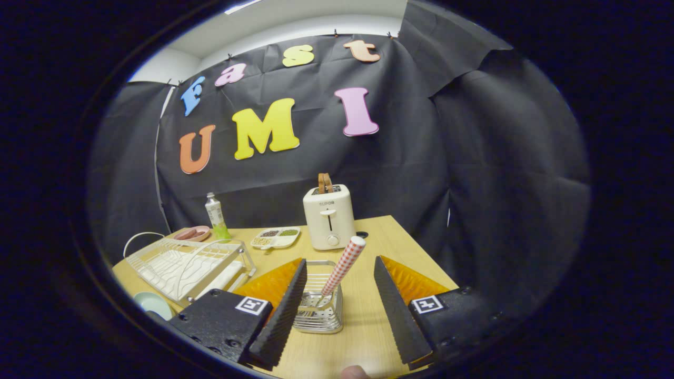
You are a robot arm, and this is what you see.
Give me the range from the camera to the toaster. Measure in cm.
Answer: 40.6 centimetres.
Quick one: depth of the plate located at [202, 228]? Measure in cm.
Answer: It's about 61.3 centimetres away.
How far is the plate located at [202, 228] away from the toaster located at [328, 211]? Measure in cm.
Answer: About 71.5 centimetres, straight-line.
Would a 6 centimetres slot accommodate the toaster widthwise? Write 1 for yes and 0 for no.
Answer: 0
